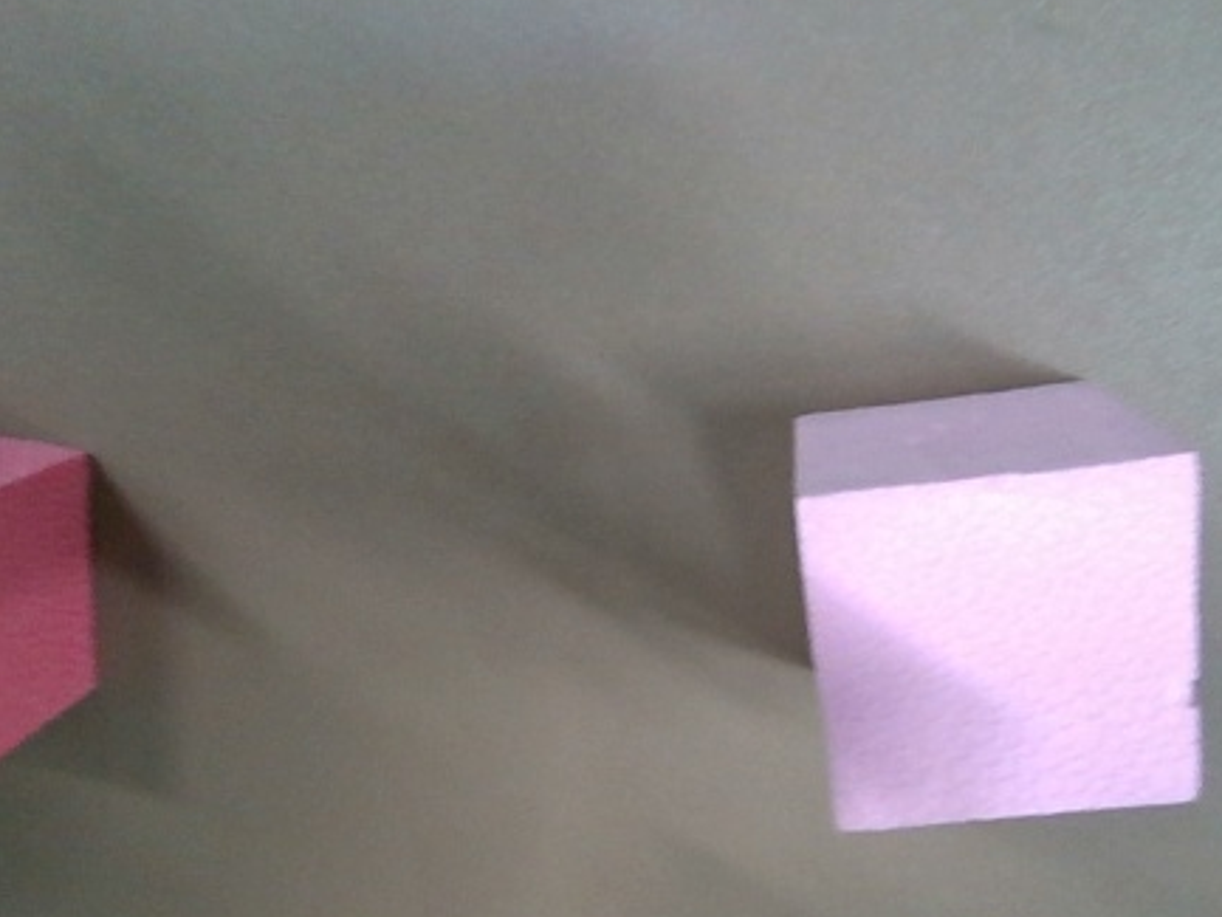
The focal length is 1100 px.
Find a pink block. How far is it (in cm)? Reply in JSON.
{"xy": [994, 543], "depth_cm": 16.4}
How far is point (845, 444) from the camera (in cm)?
19.6
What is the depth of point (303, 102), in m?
0.21
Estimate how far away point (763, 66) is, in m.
0.20
